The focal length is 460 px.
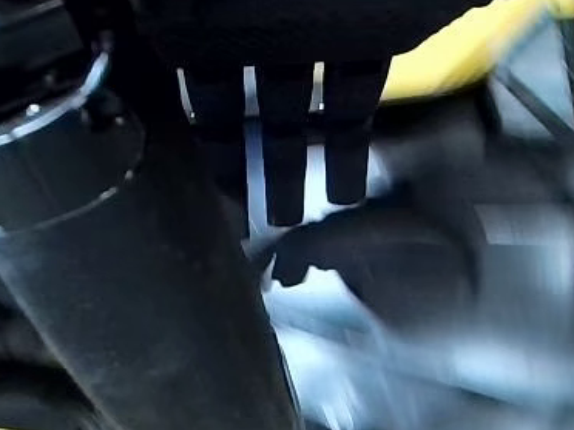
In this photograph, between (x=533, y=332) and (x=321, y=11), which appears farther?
(x=533, y=332)

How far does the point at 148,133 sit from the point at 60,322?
0.104ft

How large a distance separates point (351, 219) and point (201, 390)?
10.2 cm

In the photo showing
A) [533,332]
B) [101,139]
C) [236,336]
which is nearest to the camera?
[101,139]

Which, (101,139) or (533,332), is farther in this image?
(533,332)

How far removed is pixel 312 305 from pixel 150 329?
0.387 ft

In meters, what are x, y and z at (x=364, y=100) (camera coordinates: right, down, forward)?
(0.017, -0.025, 0.105)

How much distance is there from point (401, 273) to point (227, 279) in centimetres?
10.7

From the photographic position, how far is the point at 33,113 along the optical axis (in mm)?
52

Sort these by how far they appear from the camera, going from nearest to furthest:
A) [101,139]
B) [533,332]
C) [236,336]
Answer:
1. [101,139]
2. [236,336]
3. [533,332]

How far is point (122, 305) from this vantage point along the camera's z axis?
6.7 centimetres

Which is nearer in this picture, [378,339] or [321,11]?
[321,11]

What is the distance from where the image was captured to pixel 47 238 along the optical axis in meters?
0.06

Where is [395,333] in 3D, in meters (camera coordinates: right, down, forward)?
(0.040, 0.044, 0.178)

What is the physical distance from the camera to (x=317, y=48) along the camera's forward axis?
0.07 m

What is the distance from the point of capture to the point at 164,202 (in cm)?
6.5

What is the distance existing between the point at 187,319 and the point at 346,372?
12.9cm

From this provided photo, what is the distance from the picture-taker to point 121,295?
6.6 centimetres

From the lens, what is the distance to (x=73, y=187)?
56 millimetres

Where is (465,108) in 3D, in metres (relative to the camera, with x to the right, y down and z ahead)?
(0.065, -0.039, 0.183)

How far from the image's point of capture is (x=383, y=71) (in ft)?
0.33

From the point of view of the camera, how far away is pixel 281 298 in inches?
7.28
